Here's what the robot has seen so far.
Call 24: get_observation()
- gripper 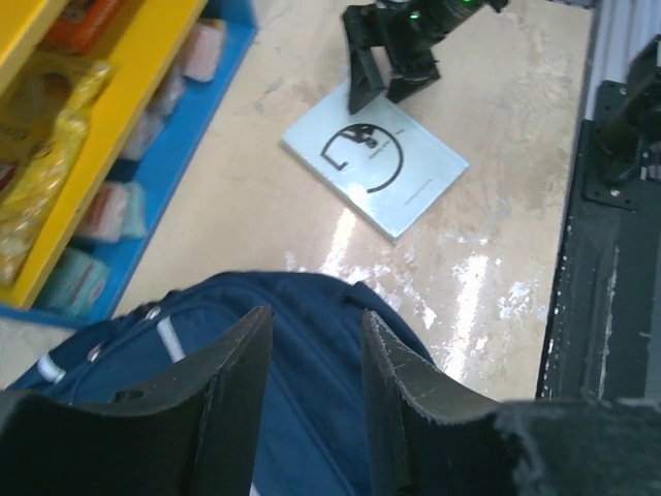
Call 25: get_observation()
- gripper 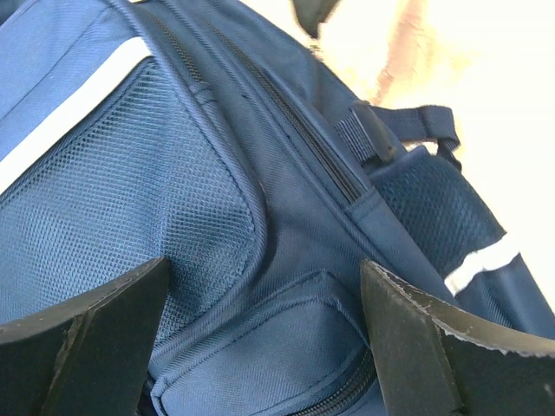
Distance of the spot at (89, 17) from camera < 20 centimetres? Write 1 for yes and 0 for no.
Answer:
1
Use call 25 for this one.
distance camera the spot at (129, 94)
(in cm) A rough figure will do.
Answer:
14 centimetres
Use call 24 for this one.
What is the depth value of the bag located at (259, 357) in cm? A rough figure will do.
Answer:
12 centimetres
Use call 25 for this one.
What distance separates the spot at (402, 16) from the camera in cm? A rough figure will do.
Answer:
25 centimetres
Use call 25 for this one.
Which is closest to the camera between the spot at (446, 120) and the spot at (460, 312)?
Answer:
the spot at (460, 312)
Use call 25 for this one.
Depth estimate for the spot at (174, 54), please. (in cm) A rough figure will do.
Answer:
14 centimetres
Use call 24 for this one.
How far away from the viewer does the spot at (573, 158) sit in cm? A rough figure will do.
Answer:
56 centimetres
